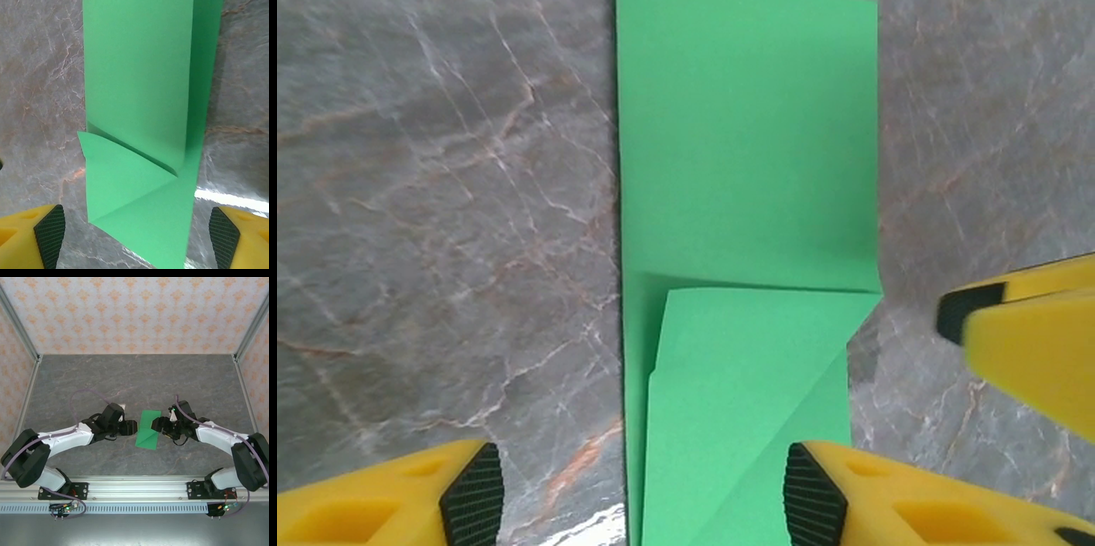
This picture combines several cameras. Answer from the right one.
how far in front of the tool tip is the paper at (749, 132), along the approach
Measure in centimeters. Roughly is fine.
12 centimeters more.
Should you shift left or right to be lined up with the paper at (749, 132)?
My answer: right.
